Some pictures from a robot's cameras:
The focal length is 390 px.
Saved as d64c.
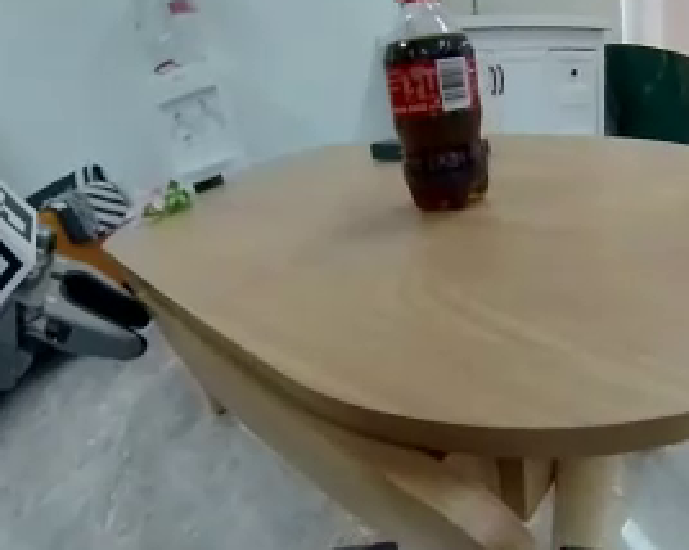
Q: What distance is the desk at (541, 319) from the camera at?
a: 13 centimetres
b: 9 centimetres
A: a
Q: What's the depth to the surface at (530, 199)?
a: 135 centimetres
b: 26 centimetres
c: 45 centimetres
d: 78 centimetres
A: b
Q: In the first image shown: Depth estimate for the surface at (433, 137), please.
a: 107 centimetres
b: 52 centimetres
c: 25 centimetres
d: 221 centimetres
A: c
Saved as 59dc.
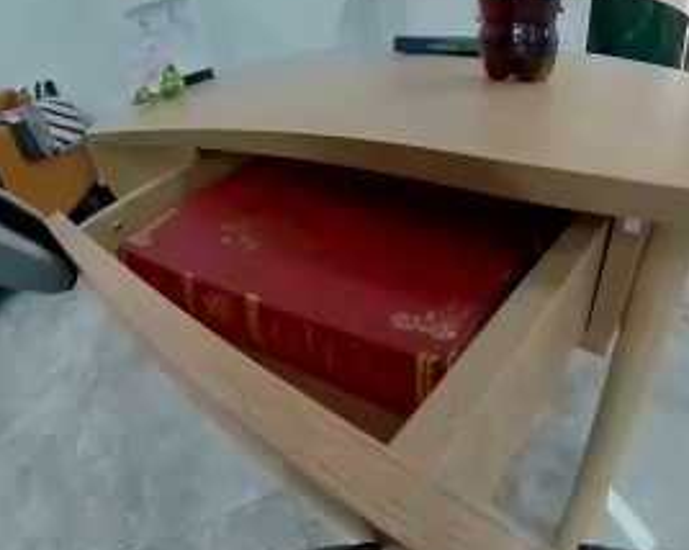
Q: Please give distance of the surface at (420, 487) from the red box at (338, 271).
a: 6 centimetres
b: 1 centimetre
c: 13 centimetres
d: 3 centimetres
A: c
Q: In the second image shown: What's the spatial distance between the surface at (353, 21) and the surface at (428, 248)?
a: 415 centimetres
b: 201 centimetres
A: b
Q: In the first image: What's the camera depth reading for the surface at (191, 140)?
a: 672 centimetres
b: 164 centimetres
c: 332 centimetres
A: b
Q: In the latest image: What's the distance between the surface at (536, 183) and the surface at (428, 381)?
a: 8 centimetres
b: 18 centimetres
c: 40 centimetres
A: a
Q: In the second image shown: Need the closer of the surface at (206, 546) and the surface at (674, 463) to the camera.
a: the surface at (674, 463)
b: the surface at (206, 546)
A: a
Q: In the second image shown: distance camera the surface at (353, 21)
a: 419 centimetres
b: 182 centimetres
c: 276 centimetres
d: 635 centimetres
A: b
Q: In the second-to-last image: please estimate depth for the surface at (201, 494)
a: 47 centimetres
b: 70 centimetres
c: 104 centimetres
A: b
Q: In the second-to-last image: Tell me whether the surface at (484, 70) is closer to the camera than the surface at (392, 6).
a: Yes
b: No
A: a
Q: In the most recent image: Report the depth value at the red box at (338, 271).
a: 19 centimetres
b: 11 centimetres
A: a
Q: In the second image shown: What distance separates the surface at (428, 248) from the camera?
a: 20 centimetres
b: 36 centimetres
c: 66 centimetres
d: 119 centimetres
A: a
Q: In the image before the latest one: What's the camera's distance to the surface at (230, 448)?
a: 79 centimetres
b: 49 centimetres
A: a
